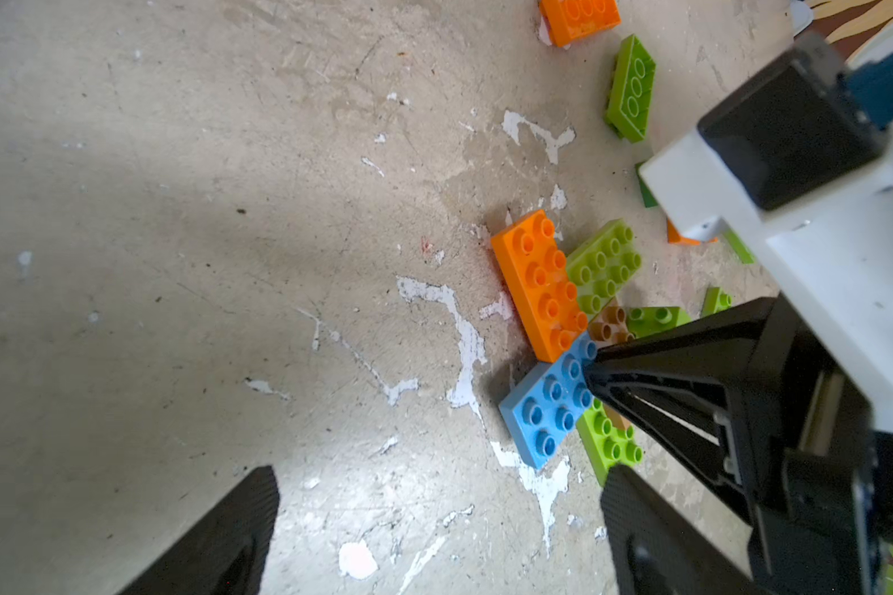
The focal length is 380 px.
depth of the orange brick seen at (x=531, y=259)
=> The orange brick seen at (x=531, y=259) sits about 18.1 centimeters away.
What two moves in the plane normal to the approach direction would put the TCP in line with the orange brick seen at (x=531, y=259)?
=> Needs 4.1 centimeters to the right and 1.2 centimeters up to point at the orange brick seen at (x=531, y=259).
